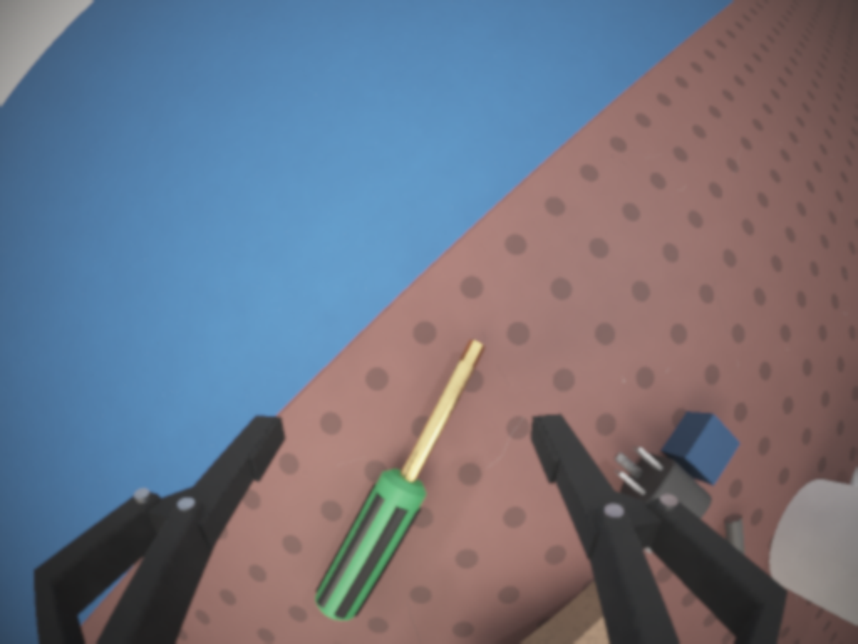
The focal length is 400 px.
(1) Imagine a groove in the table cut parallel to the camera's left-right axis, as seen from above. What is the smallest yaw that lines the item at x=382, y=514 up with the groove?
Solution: 63 degrees
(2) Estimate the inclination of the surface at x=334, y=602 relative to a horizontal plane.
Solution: 7 degrees
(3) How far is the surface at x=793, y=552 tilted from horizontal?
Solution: 90 degrees
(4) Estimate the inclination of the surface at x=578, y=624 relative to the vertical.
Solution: 1 degree
